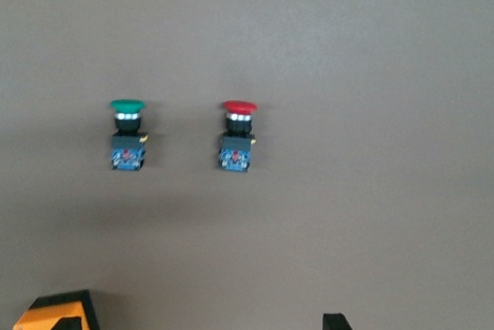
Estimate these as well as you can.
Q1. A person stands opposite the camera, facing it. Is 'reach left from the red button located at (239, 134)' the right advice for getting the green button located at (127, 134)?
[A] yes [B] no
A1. B

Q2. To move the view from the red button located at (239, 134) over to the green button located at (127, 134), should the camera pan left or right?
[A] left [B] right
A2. A

